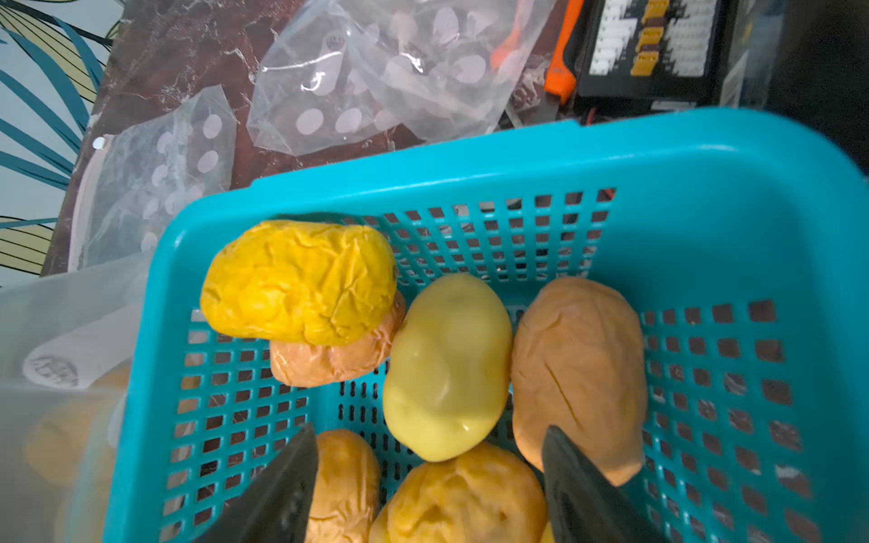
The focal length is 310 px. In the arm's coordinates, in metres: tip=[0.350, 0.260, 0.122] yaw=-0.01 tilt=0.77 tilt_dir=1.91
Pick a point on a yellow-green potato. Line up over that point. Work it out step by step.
Yellow-green potato: pixel (448, 379)
Spot straight below the gripper: (463, 411)
Error right in the image: about -0.006 m
Error up in the image: about 0.014 m
Image right, in the arm's axes = (cos(yaw), sin(yaw)) = (cos(-0.01), sin(-0.01)) = (1.000, -0.010)
Image up, in the arm's axes = (-sin(yaw), cos(yaw)) = (0.010, 1.000)
Move = error right * image right + error up * image up = -0.006 * (1.000, -0.010) + 0.014 * (0.010, 1.000) = (-0.006, 0.014) m
Goal = tip + move = (0.350, 0.260) + (-0.006, 0.014) = (0.344, 0.274) m
Distance to move = sqrt((-0.006)^2 + 0.014^2) = 0.015 m
Lined up before moving (within 0.02 m)? 0.015 < 0.02, so yes
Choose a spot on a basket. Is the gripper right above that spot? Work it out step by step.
Basket: pixel (704, 210)
Spot straight below the gripper: (463, 411)
Error right in the image: about 0.087 m
Error up in the image: about 0.068 m
Image right, in the arm's axes = (cos(yaw), sin(yaw)) = (cos(-0.01), sin(-0.01)) = (1.000, -0.010)
Image up, in the arm's axes = (-sin(yaw), cos(yaw)) = (0.010, 1.000)
Move = error right * image right + error up * image up = 0.087 * (1.000, -0.010) + 0.068 * (0.010, 1.000) = (0.088, 0.067) m
Goal = tip + move = (0.350, 0.260) + (0.088, 0.067) = (0.438, 0.327) m
Distance to move = sqrt(0.088^2 + 0.067^2) = 0.111 m
Lined up (within 0.02 m)? 0.111 >= 0.02, so no
